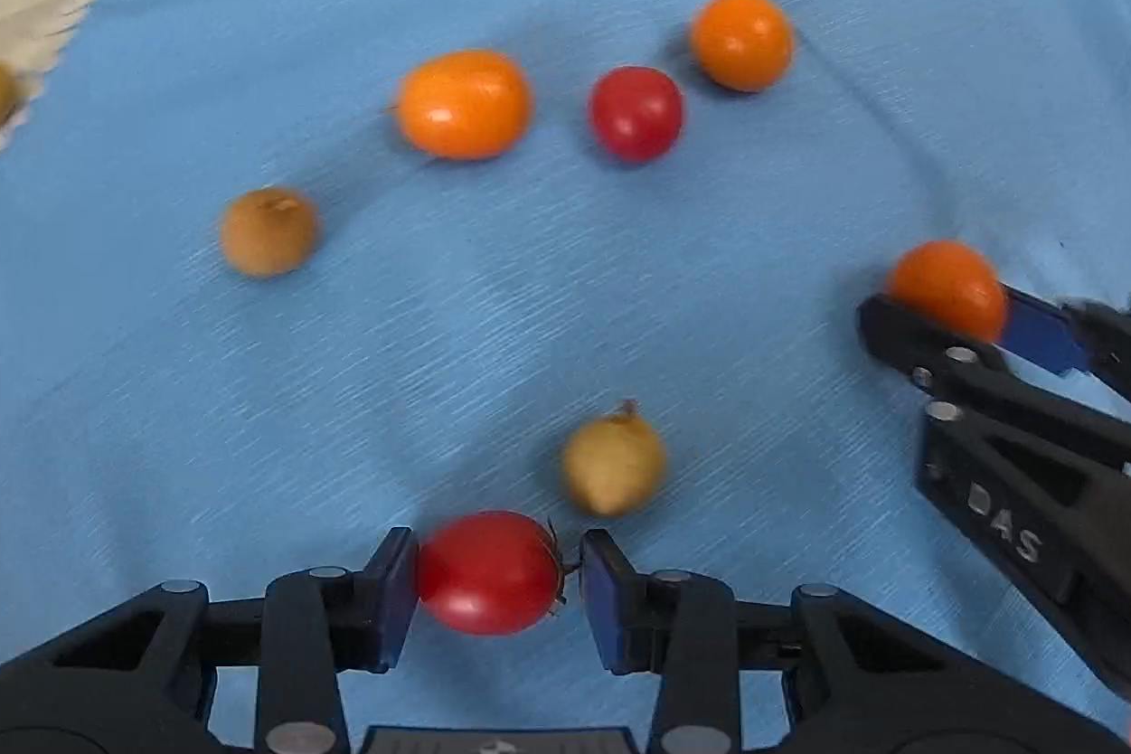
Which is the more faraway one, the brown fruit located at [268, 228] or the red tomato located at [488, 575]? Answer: the brown fruit
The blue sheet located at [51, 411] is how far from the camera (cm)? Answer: around 17.1 cm
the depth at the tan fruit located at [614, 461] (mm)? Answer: around 152 mm
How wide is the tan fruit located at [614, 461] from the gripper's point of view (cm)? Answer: around 2.5 cm
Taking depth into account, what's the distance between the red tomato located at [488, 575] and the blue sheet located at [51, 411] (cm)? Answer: around 14.3 cm
